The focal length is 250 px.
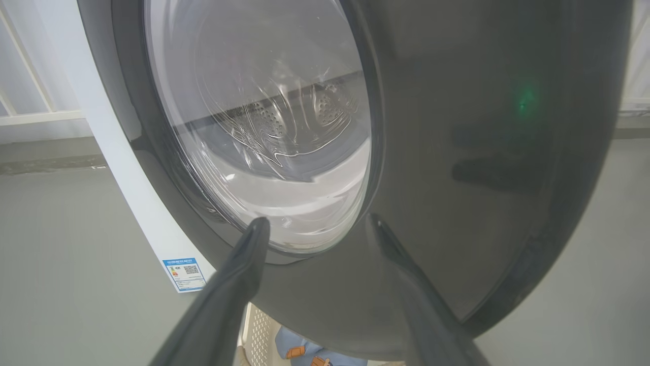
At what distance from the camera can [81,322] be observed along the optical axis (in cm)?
49.6

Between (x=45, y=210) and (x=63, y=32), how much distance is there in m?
0.880

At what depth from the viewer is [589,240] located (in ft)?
2.276

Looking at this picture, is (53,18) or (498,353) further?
(498,353)

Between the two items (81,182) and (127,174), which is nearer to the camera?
(127,174)

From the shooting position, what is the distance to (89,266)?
61.7 cm

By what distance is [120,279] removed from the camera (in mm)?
584

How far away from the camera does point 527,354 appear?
447mm

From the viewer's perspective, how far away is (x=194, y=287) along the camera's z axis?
0.532m

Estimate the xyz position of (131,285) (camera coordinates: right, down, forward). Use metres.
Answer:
(-0.452, 0.248, 0.572)

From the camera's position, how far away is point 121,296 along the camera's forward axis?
0.548 metres

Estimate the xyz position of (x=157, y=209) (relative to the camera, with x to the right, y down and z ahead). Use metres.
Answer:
(-0.285, 0.051, 0.422)

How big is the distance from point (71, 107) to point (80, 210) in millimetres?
505

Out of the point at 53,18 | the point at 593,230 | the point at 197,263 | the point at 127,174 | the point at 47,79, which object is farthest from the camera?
the point at 47,79

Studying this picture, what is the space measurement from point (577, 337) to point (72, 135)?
1.923m

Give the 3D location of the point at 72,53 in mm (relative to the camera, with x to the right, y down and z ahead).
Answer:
(-312, -157, 291)

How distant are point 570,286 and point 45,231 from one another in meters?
1.449

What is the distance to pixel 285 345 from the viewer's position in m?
0.417

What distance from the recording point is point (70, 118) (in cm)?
101.9

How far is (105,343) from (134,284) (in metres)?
0.135

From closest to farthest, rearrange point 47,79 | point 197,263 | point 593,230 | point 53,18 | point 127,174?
point 53,18 → point 127,174 → point 197,263 → point 593,230 → point 47,79

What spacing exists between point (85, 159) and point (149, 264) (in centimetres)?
78.0

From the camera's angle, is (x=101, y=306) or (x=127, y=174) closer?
(x=127, y=174)
